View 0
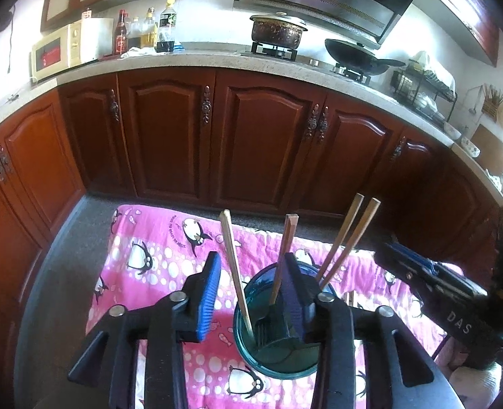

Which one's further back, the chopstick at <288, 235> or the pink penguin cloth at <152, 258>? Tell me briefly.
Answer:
The pink penguin cloth is further.
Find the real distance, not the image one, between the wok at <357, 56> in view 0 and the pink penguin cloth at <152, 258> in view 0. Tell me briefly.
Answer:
It comes to 39.9 inches.
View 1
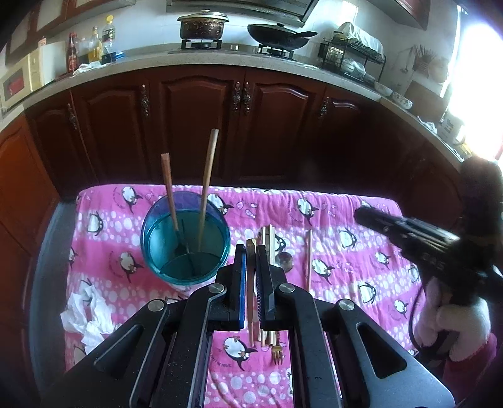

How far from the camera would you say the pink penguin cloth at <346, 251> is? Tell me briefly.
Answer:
The pink penguin cloth at <346, 251> sits about 15.8 inches away.
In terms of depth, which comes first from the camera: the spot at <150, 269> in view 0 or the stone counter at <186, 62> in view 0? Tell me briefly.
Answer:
Going with the spot at <150, 269> in view 0.
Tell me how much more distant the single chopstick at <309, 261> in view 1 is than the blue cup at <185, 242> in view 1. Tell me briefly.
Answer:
3.7 inches more distance.
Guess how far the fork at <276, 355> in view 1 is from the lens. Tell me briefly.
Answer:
Depth: 9.6 inches.
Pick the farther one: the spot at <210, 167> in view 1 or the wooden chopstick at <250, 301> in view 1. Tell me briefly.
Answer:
The spot at <210, 167> in view 1, it's more distant.
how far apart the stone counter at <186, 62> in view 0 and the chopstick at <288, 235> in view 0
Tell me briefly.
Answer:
They're about 26.7 inches apart.
